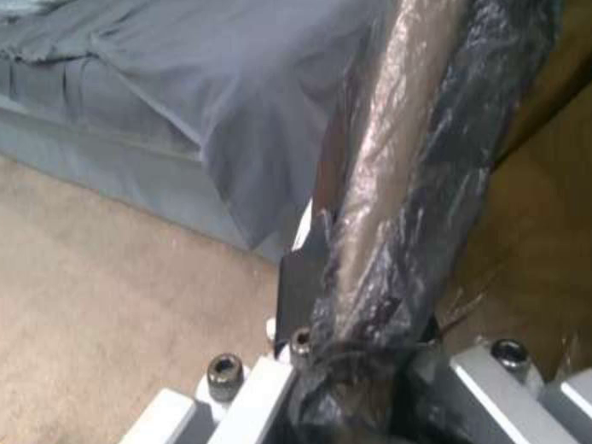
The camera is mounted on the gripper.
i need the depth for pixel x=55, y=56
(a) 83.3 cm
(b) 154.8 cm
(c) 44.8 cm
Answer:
a
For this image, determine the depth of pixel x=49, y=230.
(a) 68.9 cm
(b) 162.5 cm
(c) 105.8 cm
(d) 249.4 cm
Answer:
c
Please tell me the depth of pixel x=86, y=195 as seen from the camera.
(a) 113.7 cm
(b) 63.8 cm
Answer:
a
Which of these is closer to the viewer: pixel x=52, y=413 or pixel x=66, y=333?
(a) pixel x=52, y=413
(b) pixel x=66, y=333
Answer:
a
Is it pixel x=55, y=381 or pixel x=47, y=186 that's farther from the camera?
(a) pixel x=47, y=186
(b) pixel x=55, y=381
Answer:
a
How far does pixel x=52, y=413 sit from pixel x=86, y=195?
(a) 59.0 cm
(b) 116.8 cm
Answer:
a
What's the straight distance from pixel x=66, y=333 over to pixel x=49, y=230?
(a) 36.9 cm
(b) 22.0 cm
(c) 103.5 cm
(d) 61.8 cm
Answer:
a
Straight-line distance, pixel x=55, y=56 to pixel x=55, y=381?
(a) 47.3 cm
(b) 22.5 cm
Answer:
a
